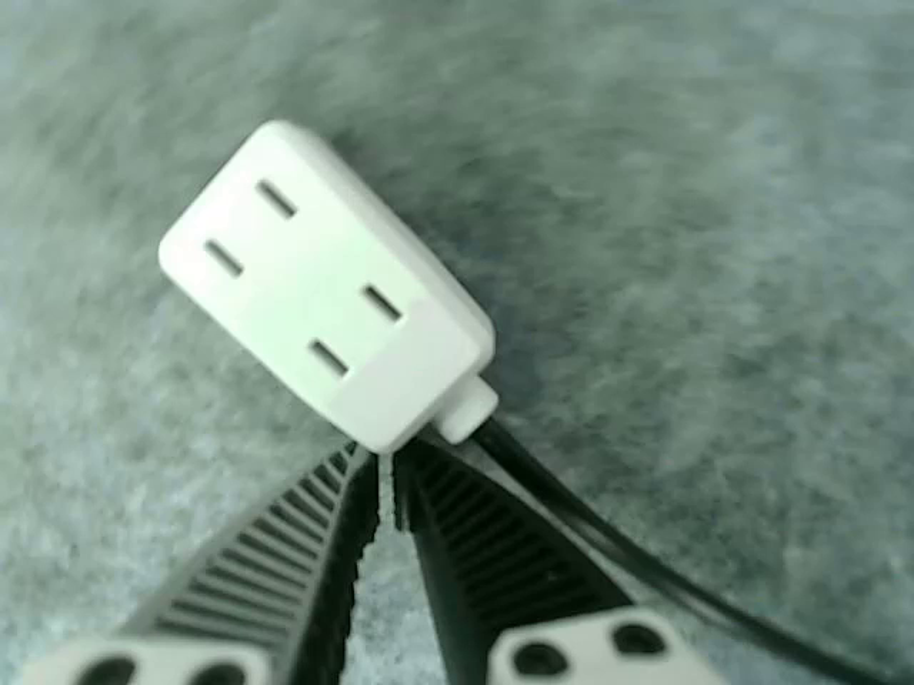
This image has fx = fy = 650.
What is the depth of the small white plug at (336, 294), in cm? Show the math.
True size ≈ 5.4 cm
Edge pixels: (214, 179), (475, 426)
Apparent size = √((475 − 214)² + (426 − 179)²) = 359 px
Depth = focal length × true size / apparent size = 650 × 5.4 / 359 = 9.8 cm
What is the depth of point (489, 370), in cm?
10.6
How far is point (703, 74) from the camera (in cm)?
8.9
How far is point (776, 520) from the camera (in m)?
0.117
